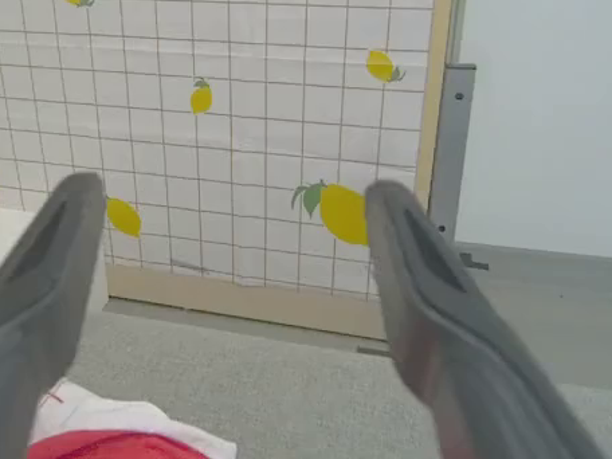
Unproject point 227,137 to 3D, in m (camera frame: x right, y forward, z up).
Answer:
(-0.103, 0.887, 0.124)

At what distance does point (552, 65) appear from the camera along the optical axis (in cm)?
96.4

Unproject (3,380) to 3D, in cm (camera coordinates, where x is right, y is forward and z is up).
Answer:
(-3.4, 7.4, -1.7)

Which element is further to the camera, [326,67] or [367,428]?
[326,67]

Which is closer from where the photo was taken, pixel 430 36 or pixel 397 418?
pixel 397 418

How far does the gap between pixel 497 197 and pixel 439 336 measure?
1032 mm

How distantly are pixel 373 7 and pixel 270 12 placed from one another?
0.125m

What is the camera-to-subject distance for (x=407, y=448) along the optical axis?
0.375 metres

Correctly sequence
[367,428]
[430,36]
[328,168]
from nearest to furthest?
[367,428] < [430,36] < [328,168]

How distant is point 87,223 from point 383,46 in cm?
74.4

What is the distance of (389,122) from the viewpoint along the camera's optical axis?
0.843 m

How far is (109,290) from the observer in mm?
1048

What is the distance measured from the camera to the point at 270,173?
90.4 cm

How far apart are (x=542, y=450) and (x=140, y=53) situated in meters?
0.850

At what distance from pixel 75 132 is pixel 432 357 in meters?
0.916

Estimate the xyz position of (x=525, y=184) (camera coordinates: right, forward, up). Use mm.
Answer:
(331, 1061, 73)

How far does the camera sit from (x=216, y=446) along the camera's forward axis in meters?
0.333

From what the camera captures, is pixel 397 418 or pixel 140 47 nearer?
pixel 397 418

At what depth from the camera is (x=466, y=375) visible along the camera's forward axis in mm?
81

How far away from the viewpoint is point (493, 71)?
981 mm

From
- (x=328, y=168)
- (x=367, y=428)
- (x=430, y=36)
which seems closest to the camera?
(x=367, y=428)

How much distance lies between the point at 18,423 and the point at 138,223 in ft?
3.050

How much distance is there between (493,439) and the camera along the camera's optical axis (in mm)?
74
